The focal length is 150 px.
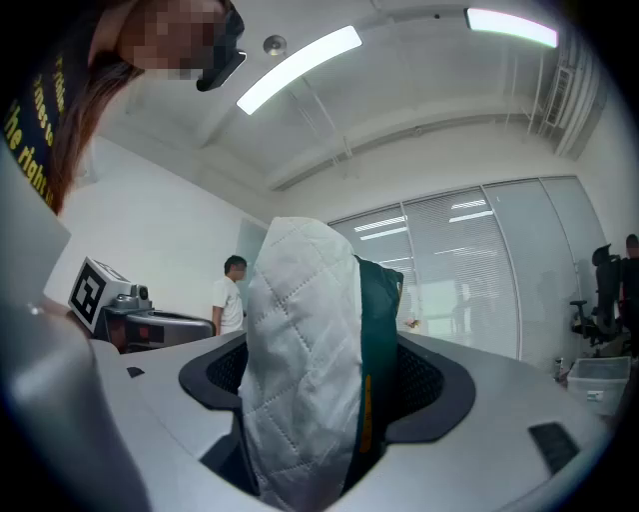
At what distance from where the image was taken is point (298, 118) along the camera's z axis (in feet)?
5.215

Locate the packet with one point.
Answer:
(310,371)

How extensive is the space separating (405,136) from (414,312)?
2548 millimetres

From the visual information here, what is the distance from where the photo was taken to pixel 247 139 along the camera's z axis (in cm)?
175.0

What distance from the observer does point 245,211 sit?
6.950 ft

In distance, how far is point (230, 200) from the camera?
191.7cm

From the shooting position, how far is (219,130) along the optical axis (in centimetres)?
148.7

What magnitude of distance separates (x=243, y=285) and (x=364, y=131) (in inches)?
103.53

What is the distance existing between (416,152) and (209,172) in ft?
9.714

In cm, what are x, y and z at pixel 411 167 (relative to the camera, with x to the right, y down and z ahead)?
(126.5, -121.3, 173.8)

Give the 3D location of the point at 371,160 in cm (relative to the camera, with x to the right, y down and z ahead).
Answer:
(80.5, -148.5, 208.4)

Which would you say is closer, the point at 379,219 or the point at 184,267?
the point at 184,267

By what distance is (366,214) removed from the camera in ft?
6.282

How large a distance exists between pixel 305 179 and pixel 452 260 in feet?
8.742

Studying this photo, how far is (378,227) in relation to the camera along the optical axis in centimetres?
179.0

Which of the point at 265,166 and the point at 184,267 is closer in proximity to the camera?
the point at 184,267

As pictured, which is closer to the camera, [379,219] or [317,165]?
[379,219]

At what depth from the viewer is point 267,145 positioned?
192.4 centimetres
